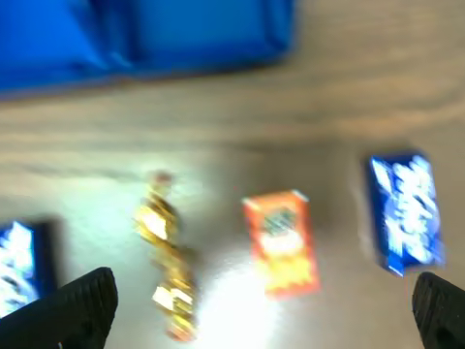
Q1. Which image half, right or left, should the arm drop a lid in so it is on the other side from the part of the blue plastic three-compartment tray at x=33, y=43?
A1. right

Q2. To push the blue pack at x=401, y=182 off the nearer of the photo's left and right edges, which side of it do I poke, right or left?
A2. left

